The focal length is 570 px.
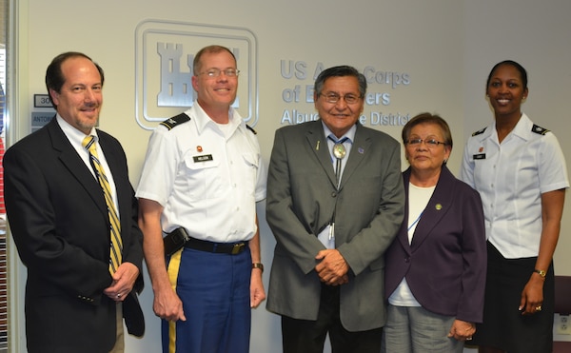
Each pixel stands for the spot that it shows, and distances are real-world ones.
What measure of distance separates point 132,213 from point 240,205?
493 millimetres

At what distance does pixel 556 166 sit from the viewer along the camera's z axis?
301 cm

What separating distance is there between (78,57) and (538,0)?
10.6 ft

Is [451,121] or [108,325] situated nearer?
[108,325]

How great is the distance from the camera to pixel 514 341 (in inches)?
118

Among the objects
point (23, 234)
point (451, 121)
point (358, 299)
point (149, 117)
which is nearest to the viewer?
point (23, 234)

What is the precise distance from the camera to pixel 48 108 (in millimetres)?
2938

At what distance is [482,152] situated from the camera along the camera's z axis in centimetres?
326

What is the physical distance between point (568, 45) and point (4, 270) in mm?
3933

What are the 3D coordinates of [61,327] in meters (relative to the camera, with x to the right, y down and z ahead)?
(-0.85, 0.57, 2.17)

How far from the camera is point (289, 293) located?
8.82ft

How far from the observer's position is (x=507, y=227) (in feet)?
10.1

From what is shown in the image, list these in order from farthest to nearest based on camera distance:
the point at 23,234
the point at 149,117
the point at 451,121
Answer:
the point at 451,121 → the point at 149,117 → the point at 23,234

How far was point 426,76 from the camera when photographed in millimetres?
3889

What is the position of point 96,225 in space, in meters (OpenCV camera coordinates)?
(-0.74, 0.19, 2.25)

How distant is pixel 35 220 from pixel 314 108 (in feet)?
6.45

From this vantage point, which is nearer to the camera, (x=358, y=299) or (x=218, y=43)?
(x=358, y=299)

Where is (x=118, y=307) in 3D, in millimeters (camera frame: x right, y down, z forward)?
(-722, 568, 2486)

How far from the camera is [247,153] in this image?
286cm

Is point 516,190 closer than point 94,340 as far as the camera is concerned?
No

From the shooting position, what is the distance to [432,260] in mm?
2660

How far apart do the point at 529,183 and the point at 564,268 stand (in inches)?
52.7

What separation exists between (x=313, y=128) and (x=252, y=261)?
73cm
